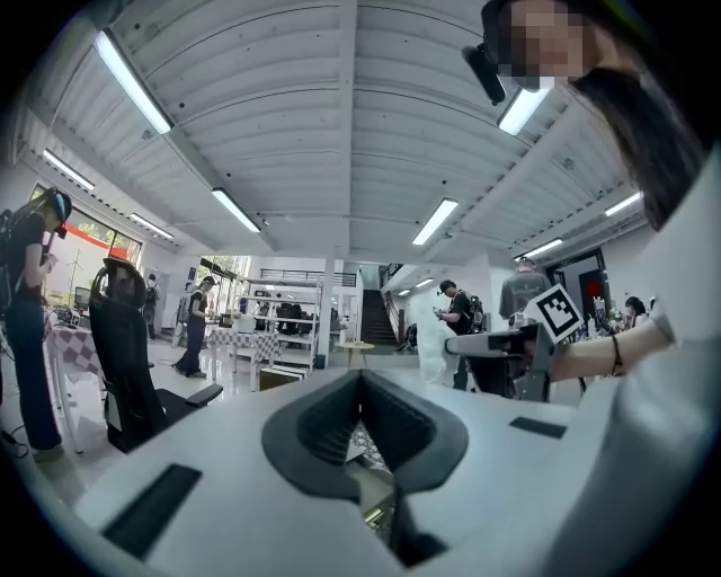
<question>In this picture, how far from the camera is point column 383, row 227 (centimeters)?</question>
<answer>319.5 centimeters.</answer>
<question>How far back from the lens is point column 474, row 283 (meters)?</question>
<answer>3.862 meters.</answer>
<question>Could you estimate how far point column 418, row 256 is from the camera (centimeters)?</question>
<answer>433.1 centimeters.</answer>
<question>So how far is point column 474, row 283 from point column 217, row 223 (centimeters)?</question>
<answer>619.7 centimeters.</answer>
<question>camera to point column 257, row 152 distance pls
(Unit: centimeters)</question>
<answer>153.6 centimeters.</answer>
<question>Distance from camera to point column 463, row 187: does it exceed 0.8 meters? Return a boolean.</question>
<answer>True</answer>
